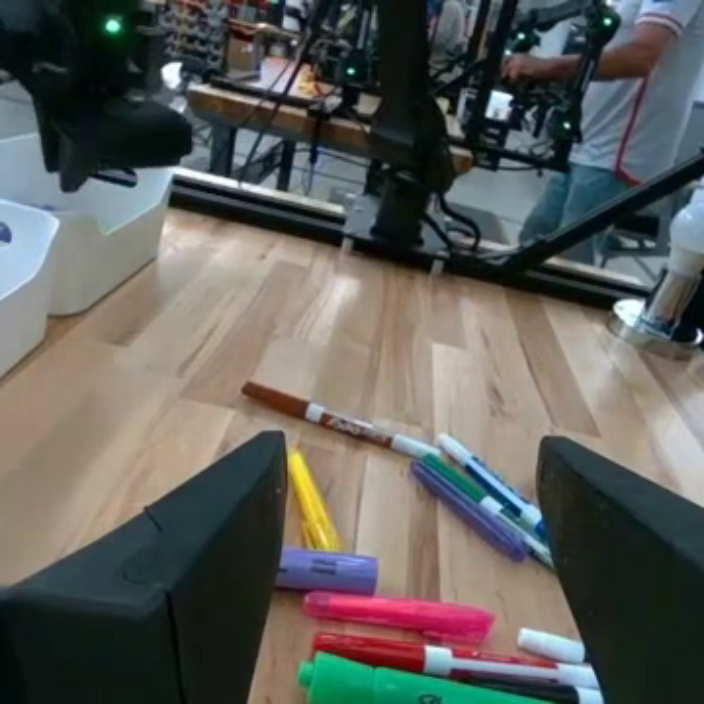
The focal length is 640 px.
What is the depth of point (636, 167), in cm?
185.9
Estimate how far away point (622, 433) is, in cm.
49.5
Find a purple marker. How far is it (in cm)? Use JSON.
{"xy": [466, 507], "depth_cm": 36.3}
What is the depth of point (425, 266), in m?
0.744
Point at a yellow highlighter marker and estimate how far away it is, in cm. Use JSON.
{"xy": [321, 538], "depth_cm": 31.6}
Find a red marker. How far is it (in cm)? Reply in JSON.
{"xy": [435, 661], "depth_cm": 26.4}
